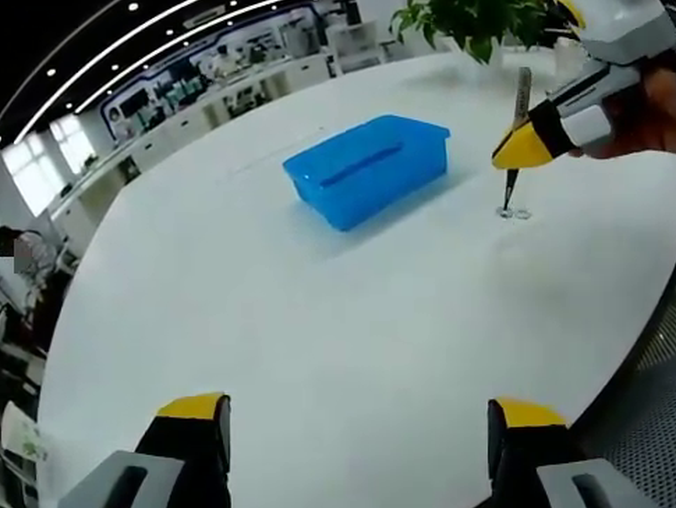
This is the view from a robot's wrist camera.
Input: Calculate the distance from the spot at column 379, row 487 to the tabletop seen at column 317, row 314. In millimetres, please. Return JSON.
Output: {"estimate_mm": 140}
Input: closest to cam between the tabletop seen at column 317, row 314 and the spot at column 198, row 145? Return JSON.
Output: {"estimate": "tabletop seen at column 317, row 314"}
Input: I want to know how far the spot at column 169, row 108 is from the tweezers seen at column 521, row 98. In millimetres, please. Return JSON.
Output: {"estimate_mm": 5777}
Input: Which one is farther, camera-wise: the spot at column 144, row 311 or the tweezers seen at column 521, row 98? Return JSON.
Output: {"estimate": "spot at column 144, row 311"}
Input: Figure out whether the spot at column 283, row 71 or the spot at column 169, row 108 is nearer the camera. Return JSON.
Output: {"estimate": "spot at column 283, row 71"}
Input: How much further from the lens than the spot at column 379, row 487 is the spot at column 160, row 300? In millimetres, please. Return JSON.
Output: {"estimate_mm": 182}
